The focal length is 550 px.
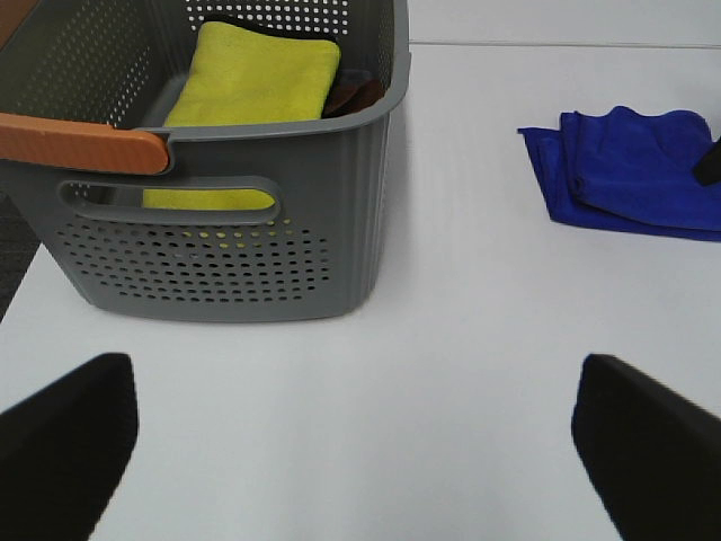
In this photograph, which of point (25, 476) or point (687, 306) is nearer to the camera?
point (25, 476)

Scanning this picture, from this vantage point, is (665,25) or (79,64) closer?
(79,64)

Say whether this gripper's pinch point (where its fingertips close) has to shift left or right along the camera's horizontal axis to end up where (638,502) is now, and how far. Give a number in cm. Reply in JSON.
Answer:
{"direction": "right", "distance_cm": 4.9}

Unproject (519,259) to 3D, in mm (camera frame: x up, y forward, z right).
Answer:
(-11, 423, 123)

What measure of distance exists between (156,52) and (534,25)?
41.4 centimetres

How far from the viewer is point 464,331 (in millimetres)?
383

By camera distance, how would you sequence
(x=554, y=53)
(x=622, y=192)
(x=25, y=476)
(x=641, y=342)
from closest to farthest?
(x=25, y=476) < (x=641, y=342) < (x=622, y=192) < (x=554, y=53)

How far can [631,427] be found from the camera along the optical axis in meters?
0.100

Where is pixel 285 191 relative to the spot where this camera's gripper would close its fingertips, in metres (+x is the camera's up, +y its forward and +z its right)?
(0.059, 0.153, -0.036)

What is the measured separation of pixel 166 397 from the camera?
357 mm

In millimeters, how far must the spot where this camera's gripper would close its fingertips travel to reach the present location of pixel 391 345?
260

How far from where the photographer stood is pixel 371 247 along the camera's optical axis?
13.30 inches

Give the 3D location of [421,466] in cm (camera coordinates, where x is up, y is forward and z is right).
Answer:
(-13.0, 33.0, 3.7)

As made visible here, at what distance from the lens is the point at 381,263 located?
0.421m

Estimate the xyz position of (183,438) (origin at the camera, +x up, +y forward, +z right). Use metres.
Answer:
(-0.117, 0.340, -0.107)

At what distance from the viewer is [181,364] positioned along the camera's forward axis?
1.215 ft

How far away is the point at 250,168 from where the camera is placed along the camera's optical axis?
0.261m

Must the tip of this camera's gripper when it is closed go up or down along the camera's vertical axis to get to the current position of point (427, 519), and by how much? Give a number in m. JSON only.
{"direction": "down", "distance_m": 0.120}

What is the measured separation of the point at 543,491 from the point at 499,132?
0.318 metres

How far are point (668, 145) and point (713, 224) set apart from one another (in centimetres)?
9.0

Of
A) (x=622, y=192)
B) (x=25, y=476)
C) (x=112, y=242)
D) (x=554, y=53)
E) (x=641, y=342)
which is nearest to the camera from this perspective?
(x=25, y=476)

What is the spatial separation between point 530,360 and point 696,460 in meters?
0.297

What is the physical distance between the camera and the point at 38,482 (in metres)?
0.086

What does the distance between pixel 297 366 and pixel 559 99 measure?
1.230ft

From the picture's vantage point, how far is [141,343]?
38.0 cm

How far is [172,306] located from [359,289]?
124 mm

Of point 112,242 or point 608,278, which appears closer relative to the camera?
point 112,242
